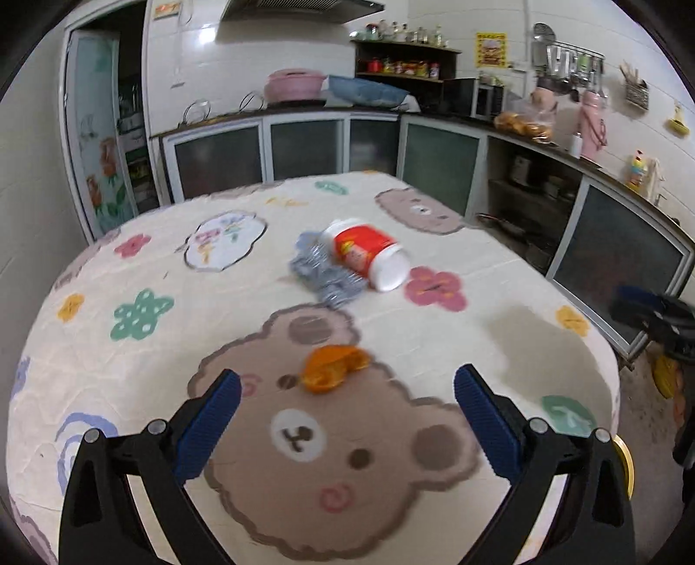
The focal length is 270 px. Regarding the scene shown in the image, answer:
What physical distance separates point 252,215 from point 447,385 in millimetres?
422

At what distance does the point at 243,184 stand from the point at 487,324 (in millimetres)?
1316

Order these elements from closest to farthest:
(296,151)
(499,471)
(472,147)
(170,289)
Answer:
1. (499,471)
2. (170,289)
3. (472,147)
4. (296,151)

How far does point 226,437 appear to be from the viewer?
0.538ft

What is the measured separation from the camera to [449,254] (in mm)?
375

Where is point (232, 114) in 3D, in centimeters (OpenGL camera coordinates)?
(-54.4, 85.2, -95.7)

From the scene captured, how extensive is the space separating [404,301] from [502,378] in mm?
135

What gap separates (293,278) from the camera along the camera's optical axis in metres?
0.32

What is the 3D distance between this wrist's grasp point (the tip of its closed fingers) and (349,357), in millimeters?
78

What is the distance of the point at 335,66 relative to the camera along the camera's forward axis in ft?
4.71

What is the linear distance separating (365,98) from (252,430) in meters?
1.67

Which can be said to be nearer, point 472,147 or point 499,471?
point 499,471

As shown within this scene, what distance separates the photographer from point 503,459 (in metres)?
0.06

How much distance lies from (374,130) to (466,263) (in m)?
1.40

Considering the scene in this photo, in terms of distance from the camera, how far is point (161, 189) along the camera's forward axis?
1.37 m

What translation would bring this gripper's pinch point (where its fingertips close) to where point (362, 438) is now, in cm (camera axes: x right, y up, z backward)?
(1.1, -6.7, -4.2)

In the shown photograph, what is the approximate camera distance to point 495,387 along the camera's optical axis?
7.93 inches

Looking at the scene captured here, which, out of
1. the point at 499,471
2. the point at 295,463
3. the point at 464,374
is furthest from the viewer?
the point at 295,463

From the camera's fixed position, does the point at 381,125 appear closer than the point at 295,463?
No

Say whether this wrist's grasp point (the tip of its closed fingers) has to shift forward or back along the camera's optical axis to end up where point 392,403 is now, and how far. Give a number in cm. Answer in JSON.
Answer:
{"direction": "forward", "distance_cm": 6.5}

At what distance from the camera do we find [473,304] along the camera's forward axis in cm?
29.2

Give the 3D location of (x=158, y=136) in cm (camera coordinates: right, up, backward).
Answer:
(-83.9, 70.7, -80.1)

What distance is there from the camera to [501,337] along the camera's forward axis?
0.818 feet

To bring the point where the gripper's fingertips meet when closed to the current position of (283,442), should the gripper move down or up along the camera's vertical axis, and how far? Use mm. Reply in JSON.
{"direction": "down", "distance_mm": 69}

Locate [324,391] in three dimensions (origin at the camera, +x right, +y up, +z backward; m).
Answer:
(-0.018, -0.075, -0.201)

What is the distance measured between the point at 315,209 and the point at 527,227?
1396 mm

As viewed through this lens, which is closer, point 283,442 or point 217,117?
point 283,442
